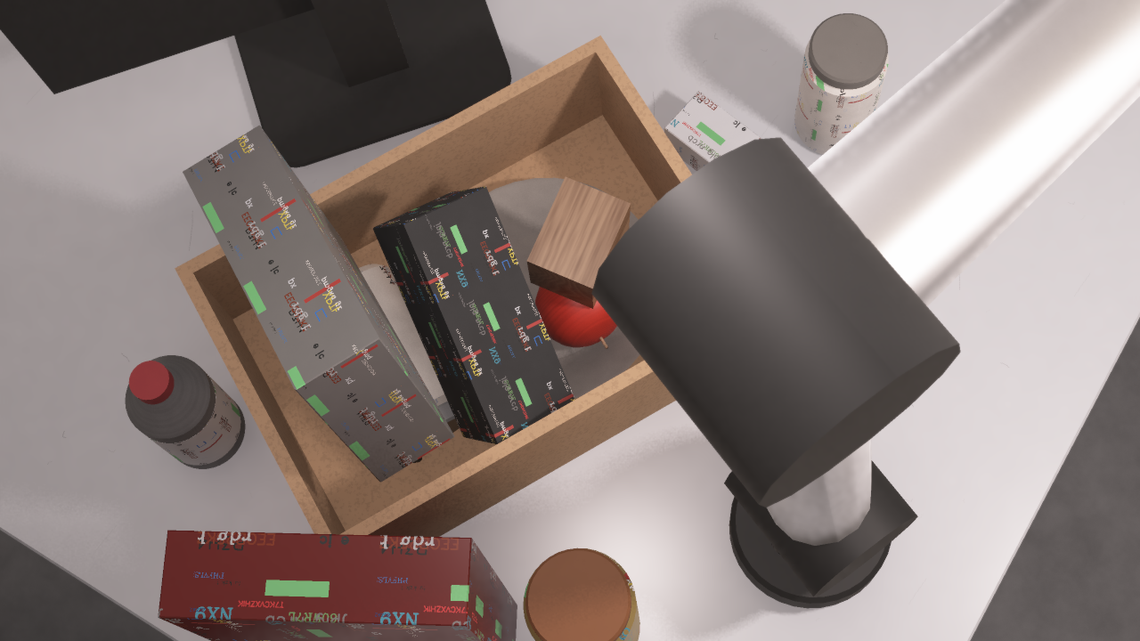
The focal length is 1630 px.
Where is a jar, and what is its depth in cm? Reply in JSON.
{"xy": [581, 599], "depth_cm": 113.8}
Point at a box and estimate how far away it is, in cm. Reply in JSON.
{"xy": [475, 314], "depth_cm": 119.5}
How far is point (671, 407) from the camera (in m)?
1.324
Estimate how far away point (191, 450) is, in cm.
127.3
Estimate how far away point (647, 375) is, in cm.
121.0
